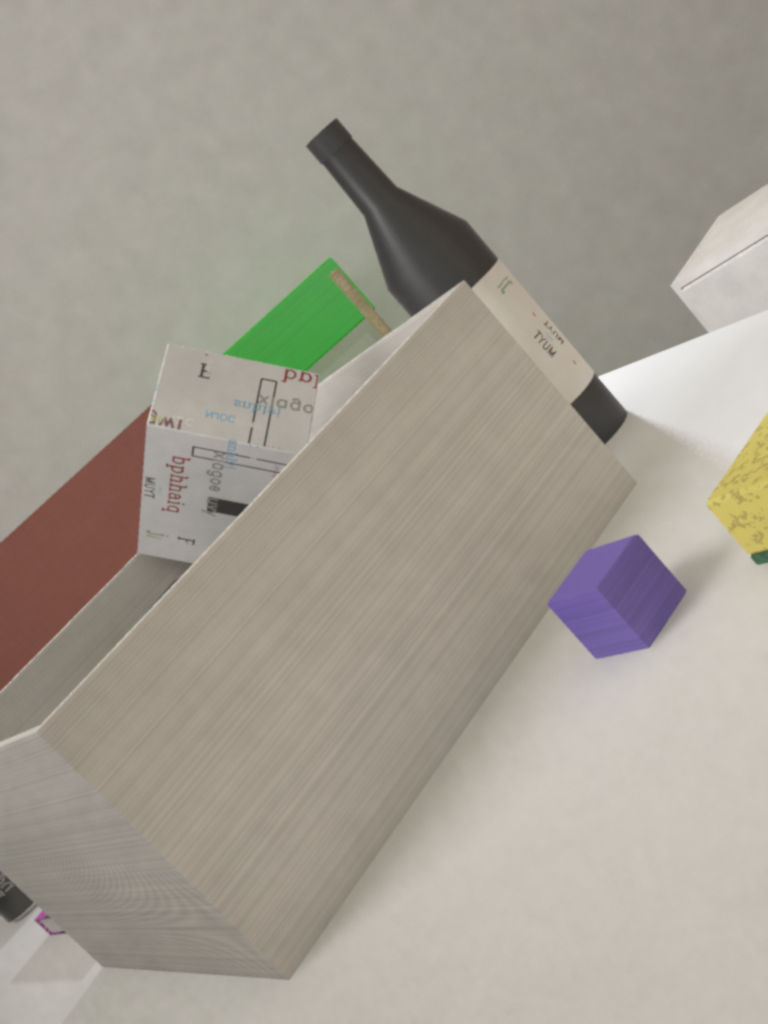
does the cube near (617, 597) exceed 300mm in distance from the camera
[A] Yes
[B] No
[A] Yes
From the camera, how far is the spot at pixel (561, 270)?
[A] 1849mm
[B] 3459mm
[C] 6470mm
[B] 3459mm
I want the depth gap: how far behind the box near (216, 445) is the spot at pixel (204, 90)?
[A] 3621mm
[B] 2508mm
[B] 2508mm
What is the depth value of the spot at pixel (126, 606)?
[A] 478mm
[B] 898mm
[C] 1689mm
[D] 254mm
[B] 898mm
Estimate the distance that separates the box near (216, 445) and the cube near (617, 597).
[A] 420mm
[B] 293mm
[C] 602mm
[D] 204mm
[B] 293mm
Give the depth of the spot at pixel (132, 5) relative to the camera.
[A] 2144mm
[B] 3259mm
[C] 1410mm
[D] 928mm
[B] 3259mm
